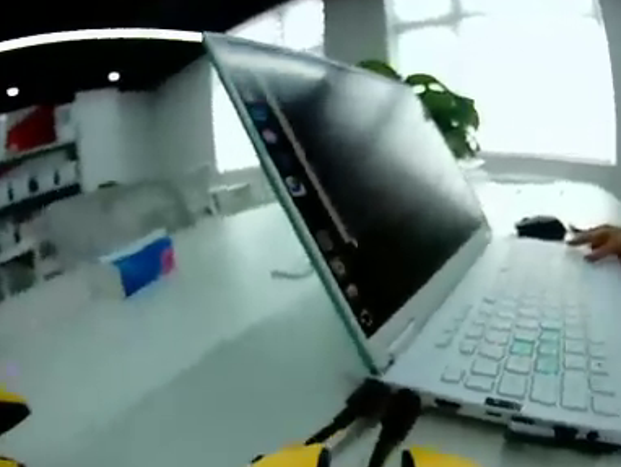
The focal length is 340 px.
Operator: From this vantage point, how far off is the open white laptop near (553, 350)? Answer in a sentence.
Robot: Relative to the camera, the open white laptop near (553, 350) sits at a depth of 6.6 in.
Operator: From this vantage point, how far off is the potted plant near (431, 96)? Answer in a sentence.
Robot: Relative to the camera, the potted plant near (431, 96) sits at a depth of 22.0 in.
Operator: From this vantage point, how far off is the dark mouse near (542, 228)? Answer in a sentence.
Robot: Relative to the camera, the dark mouse near (542, 228) sits at a depth of 19.1 in.
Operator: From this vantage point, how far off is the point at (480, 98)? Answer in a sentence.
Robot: Relative to the camera, the point at (480, 98) sits at a depth of 89.0 in.
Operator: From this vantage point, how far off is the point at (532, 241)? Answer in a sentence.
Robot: Relative to the camera, the point at (532, 241) sits at a depth of 15.5 in.
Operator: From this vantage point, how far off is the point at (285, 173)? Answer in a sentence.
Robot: Relative to the camera, the point at (285, 173) sits at a depth of 7.7 in.
